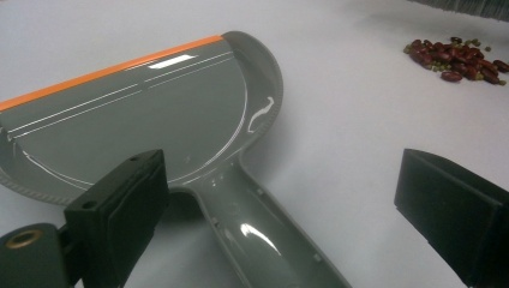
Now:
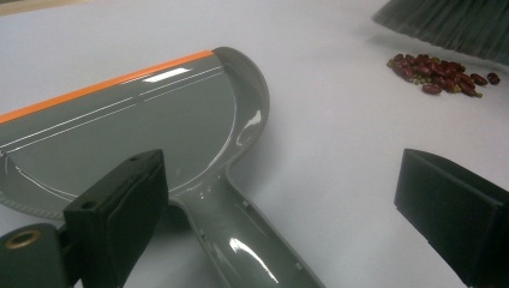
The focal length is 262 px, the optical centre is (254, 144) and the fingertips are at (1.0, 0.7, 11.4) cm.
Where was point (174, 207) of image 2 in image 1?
[185, 194]
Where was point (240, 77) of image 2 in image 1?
[251, 63]
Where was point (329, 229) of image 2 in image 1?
[345, 220]
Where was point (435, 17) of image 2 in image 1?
out of view
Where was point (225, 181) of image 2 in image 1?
[238, 168]
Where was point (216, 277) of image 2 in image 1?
[230, 266]
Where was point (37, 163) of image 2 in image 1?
[45, 149]
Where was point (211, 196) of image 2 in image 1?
[224, 183]
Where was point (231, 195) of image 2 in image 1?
[244, 182]
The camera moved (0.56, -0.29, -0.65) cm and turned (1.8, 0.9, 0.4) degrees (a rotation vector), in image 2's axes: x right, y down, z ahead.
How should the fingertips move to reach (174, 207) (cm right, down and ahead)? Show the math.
Match in image 1: (185, 194)
Lens distortion: small
With the camera's turn undone = (185, 194) rotated by (-1.8, -0.9, -0.4) degrees = (180, 203)
Disparity in x = 180 - 174 = 6 px, too small to triangulate
Estimated depth ≈ 15.0 cm
Right of the camera = (x - centre x) · depth / focal length = (174 - 254) · 15.0 / 262 = -4.6 cm
Down from the camera = (y - centre y) · depth / focal length = (207 - 144) · 15.0 / 262 = 3.6 cm
Offset = (right, down, depth) - fingertips = (-4.6, 3.6, 15.0) - (1.0, 0.7, 11.4) = (-5.6, 2.9, 3.6) cm
Between the fingers? no
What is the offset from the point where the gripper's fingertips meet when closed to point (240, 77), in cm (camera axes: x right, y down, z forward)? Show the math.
Match in image 1: (251, 63)
Lens distortion: small
With the camera's turn undone = (251, 63) rotated by (-1.8, -0.9, -0.4) degrees = (246, 72)
Disparity in x = 246 - 240 = 6 px, too small to triangulate
Estimated depth ≈ 22.4 cm
Right of the camera = (x - centre x) · depth / focal length = (240 - 254) · 22.4 / 262 = -1.2 cm
Down from the camera = (y - centre y) · depth / focal length = (77 - 144) · 22.4 / 262 = -5.7 cm
Offset = (right, down, depth) - fingertips = (-1.2, -5.7, 22.4) - (1.0, 0.7, 11.4) = (-2.2, -6.4, 11.0) cm
Between the fingers? no
